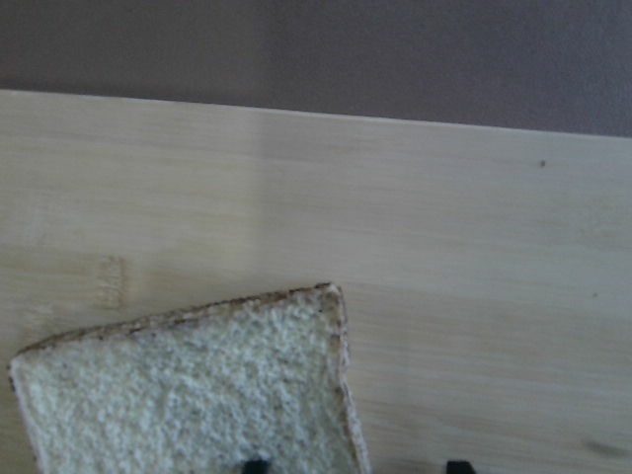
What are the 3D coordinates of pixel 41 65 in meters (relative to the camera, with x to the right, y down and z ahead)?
(-0.103, -0.064, 0.170)

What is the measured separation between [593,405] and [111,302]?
164 mm

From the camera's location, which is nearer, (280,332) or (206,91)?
(280,332)

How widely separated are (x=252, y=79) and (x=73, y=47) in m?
0.069

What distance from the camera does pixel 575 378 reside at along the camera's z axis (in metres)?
0.146

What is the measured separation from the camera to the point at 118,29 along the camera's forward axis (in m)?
0.167

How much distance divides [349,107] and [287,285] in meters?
0.066

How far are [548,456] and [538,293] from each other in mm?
54

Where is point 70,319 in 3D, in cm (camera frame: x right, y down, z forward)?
(-8.6, 2.9, 16.0)

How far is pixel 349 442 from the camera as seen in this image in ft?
0.466

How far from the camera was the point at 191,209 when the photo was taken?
0.154m

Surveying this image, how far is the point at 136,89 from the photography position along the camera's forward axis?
0.549 ft

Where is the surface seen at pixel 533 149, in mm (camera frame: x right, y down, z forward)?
(68, -27, 143)

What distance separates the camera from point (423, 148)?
0.146 m

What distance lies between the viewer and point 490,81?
0.155 m

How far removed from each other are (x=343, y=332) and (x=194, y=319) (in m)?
0.047

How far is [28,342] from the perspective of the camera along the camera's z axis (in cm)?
16.2

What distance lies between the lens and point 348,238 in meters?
0.150
